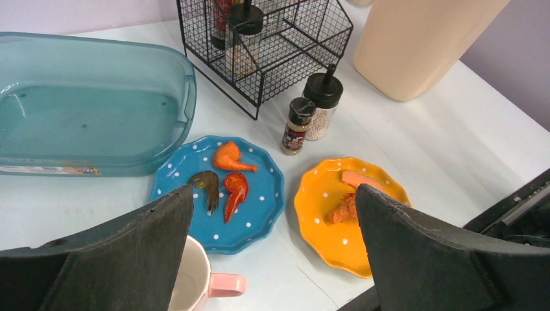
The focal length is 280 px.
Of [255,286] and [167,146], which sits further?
[167,146]

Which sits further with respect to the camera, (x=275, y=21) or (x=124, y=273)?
(x=275, y=21)

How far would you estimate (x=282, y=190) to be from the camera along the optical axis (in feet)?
1.420

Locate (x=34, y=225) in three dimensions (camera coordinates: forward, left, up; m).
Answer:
(0.374, 0.329, -0.094)

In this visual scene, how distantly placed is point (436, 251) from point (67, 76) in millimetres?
630

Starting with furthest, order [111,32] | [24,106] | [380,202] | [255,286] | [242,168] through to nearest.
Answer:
[111,32] > [24,106] > [242,168] > [255,286] > [380,202]

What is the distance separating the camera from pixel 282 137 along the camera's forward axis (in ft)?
1.703

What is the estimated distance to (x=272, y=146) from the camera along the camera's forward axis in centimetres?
50.4

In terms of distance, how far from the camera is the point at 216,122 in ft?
1.694

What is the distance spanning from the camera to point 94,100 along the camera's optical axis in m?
0.502

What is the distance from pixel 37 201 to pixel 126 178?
117 millimetres

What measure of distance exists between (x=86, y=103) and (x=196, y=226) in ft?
1.041

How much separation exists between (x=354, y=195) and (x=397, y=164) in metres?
0.143

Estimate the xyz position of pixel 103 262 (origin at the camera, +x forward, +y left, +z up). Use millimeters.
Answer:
(72, 45, -28)

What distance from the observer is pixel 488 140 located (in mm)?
598

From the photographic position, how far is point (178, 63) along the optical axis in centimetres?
48.2

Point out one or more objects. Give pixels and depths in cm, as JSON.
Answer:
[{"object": "pink-handled mug", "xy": [194, 285], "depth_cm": 26.9}]

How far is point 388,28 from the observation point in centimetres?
54.6
